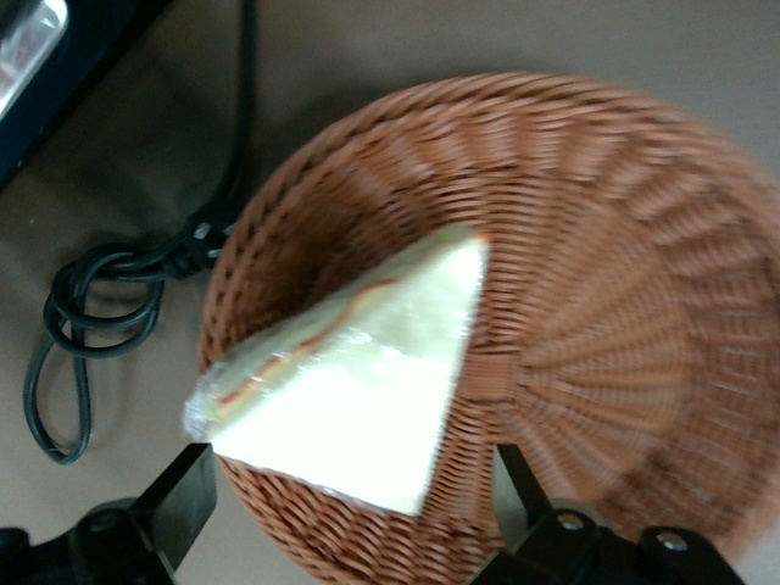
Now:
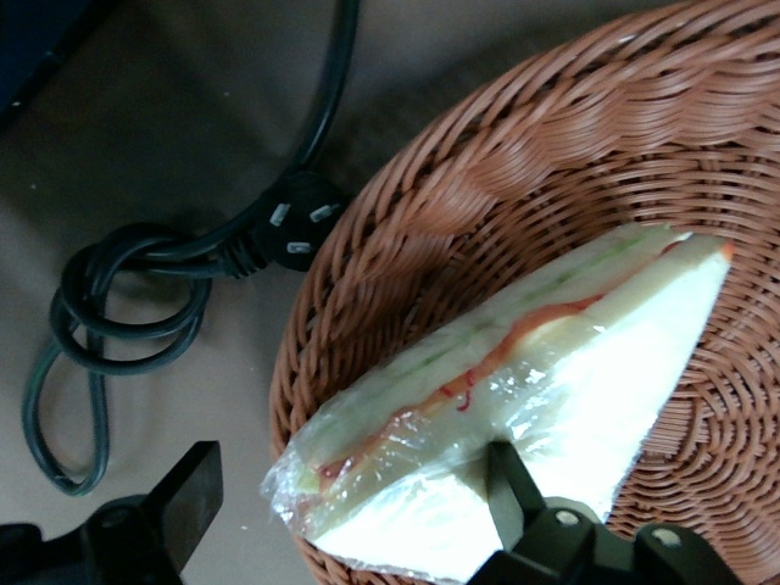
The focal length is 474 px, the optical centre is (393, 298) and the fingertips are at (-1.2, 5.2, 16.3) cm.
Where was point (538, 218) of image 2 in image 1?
[387, 224]
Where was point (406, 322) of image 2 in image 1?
[304, 305]
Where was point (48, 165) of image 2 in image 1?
[42, 205]
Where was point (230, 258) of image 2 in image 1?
[173, 265]
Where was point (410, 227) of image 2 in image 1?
[282, 232]
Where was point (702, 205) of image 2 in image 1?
[498, 208]
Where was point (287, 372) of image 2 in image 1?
[206, 339]
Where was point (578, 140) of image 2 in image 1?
[398, 168]
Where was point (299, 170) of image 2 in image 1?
[219, 199]
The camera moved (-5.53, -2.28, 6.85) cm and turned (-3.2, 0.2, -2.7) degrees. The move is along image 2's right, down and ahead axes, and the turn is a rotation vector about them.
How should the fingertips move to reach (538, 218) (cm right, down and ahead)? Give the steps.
Same point in image 1: (387, 224)
Lens distortion: small
Corrected for the turn = (387, 224) rotated by (3.2, -0.2, 2.7) degrees = (389, 196)
Disparity in x = 389 - 538 = -149 px
Pixels from centre = 389 - 393 = -4 px
Depth = (focal length · move right - pixels from centre · move ahead) / disparity = (474 · (-5.53) - (-4) · 6.85) / (-149) = (-2621.22 - (-27.4)) / (-149) = -2593.82 / (-149) = 17.4 cm
Right of the camera = (x - centre x) · depth / focal length = (538 - 393) · 17.4 / 474 = 5.3 cm
Down from the camera = (y - centre y) · depth / focal length = (218 - 298) · 17.4 / 474 = -2.9 cm
Offset = (right, down, depth) - fingertips = (5.3, -2.9, 17.4) - (-1.2, 5.2, 16.3) = (6.5, -8.1, 1.1) cm
Between the fingers? no
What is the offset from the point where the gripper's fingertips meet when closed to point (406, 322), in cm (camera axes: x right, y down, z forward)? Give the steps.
Same point in image 1: (304, 305)
Lens distortion: small
Corrected for the turn = (304, 305) rotated by (3.2, -0.2, 2.7) degrees = (303, 274)
Disparity in x = 303 - 406 = -103 px
Pixels from centre = 303 - 393 = -90 px
Depth = (focal length · move right - pixels from centre · move ahead) / disparity = (474 · (-5.53) - (-90) · 6.85) / (-103) = (-2621.22 - (-616.5)) / (-103) = -2004.72 / (-103) = 19.5 cm
Right of the camera = (x - centre x) · depth / focal length = (406 - 393) · 19.5 / 474 = 0.5 cm
Down from the camera = (y - centre y) · depth / focal length = (322 - 298) · 19.5 / 474 = 1.0 cm
Offset = (right, down, depth) - fingertips = (0.5, 1.0, 19.5) - (-1.2, 5.2, 16.3) = (1.7, -4.2, 3.2) cm
Between the fingers? no
